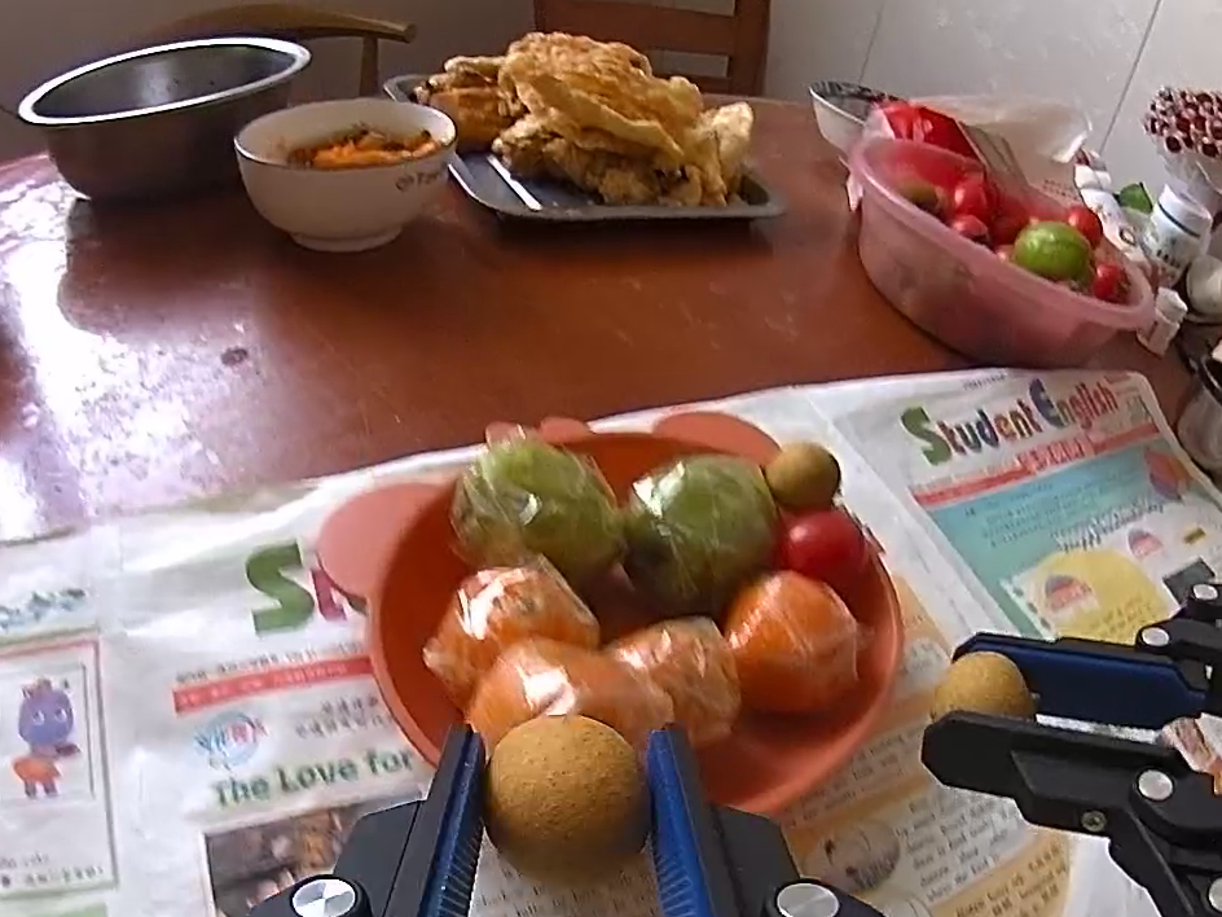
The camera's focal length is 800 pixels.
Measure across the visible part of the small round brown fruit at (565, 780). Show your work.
Real span ≈ 2.5 cm
Endpoints: (562, 717), (570, 884)
Span in the image = √((570 − 562)² + (884 − 717)²) = 167 px
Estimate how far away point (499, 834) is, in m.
0.11
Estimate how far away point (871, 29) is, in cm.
91.0
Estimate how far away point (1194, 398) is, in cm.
37.3
